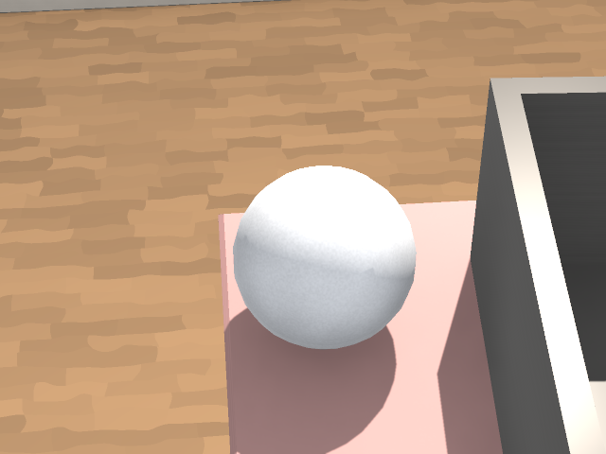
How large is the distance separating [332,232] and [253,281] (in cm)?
2.9

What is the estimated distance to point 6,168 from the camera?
1729 mm

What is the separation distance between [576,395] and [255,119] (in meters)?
1.501

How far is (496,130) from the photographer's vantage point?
40.2cm

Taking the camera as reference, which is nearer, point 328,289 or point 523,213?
point 523,213

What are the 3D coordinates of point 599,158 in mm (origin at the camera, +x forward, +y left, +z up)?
(425, -93, 21)

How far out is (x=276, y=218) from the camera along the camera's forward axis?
0.401 meters

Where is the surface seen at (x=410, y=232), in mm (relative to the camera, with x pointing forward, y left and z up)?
(414, -33, -2)

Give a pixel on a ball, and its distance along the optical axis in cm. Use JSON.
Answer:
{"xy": [324, 257], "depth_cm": 39.3}

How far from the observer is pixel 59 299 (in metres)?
1.556

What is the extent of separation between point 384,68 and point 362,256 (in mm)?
1514

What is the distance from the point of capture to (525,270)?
0.358 metres

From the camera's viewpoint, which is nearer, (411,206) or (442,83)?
(411,206)

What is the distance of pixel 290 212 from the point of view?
0.399m

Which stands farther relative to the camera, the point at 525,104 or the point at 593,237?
the point at 593,237

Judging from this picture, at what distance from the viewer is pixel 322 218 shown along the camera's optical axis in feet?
1.300

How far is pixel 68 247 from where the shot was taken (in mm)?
1621

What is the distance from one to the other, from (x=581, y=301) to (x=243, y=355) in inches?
4.39
